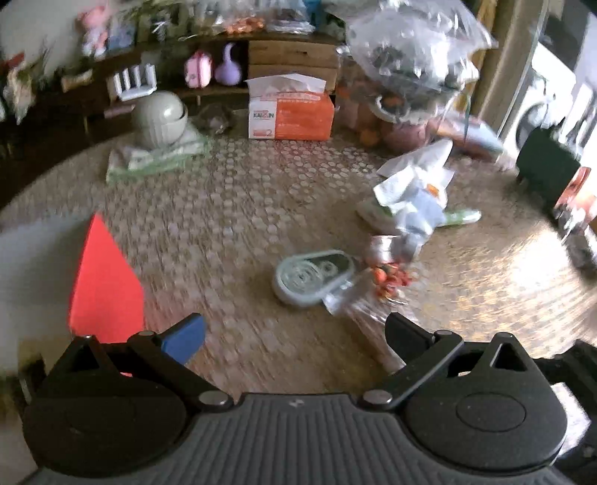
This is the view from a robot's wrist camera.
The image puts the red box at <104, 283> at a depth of 6.3 inches.
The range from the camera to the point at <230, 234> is 11.8 inches.
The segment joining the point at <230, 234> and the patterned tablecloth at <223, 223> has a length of 0.7 inches.
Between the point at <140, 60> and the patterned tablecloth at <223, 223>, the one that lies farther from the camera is the point at <140, 60>.
